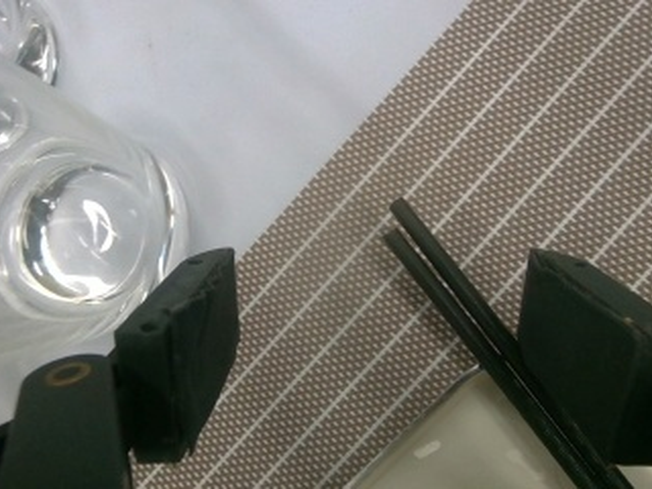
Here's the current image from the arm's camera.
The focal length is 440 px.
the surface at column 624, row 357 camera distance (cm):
6.5
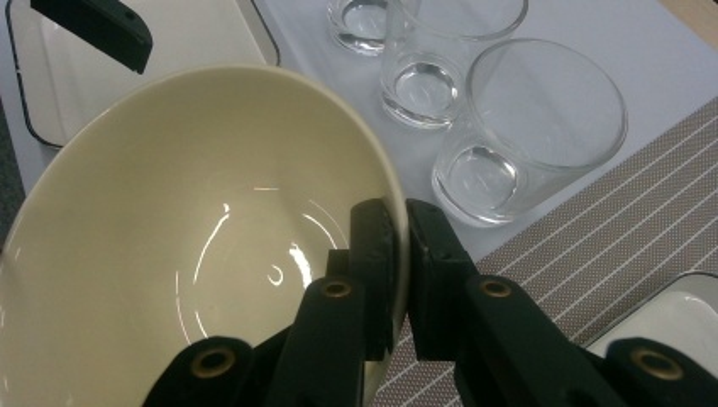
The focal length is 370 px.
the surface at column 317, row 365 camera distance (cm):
5.2
